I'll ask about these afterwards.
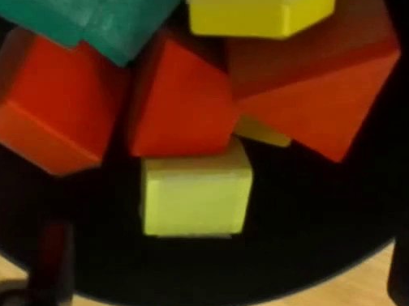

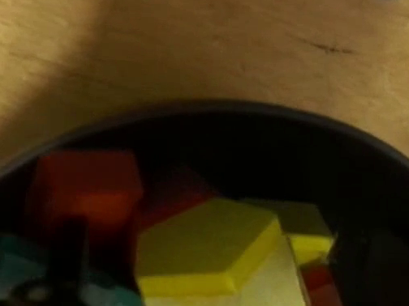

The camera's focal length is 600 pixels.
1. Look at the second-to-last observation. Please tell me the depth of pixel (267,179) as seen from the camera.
0.226 meters.
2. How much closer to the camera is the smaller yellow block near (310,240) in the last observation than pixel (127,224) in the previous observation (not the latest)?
0.030 meters.
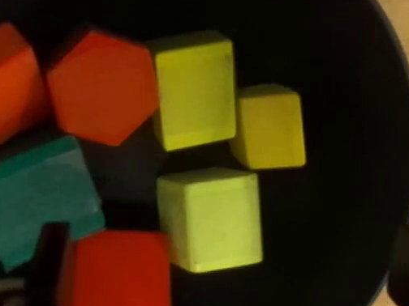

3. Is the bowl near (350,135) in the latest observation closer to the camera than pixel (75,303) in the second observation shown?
No.
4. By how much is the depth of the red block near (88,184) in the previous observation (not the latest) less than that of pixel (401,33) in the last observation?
0.091 meters.
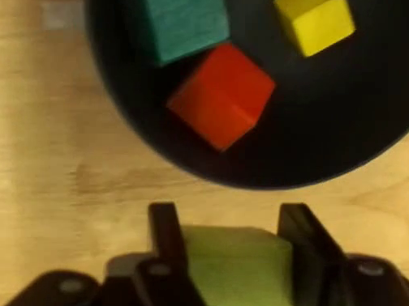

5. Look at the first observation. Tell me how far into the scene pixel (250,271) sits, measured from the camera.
0.202 meters.
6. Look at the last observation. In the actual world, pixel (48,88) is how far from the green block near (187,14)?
0.083 meters.
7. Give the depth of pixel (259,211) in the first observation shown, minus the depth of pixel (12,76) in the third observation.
0.034 meters.
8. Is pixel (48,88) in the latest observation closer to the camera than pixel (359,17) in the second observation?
No.
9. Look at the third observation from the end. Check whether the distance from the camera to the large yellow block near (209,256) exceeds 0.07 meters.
Yes.
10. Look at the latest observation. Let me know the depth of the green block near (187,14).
0.277 meters.
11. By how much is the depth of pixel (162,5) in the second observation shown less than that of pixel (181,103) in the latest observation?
0.101 meters.
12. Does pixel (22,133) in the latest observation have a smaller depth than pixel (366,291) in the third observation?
No.
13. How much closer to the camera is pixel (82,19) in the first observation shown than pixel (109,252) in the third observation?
0.041 meters.
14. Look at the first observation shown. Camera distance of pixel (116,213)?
0.209 meters.
